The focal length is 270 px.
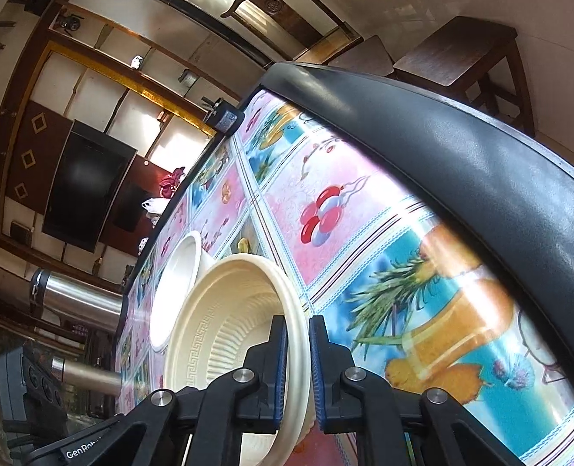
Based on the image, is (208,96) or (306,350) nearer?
(306,350)

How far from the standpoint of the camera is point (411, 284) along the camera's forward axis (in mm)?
117

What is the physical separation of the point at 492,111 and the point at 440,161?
1.060m

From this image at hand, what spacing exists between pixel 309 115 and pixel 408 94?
0.406 ft

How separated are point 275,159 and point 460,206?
0.672 feet

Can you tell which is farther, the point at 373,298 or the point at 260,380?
the point at 373,298

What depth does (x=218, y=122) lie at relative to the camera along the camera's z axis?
45.2 cm

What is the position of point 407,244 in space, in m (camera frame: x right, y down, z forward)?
(0.063, 0.005, 0.130)

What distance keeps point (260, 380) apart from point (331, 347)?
0.099ft

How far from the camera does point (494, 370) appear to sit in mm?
72

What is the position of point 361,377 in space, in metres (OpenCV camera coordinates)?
(0.023, 0.045, 0.073)

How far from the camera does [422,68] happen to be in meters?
0.577

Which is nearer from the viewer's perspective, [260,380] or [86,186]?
[260,380]

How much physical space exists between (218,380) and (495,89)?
1.164m

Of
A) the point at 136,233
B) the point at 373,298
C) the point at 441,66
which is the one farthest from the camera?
the point at 136,233

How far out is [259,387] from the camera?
0.250 feet

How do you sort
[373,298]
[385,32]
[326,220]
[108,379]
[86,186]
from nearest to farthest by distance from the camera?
1. [373,298]
2. [326,220]
3. [108,379]
4. [385,32]
5. [86,186]

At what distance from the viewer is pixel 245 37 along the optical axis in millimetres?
1438

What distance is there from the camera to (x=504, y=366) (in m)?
0.070

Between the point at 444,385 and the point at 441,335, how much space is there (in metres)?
0.022

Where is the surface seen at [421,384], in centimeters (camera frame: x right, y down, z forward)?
(5.8, 6.5, 9.2)

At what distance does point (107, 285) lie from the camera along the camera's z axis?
2.639 m

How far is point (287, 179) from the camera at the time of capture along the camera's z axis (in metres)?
0.244
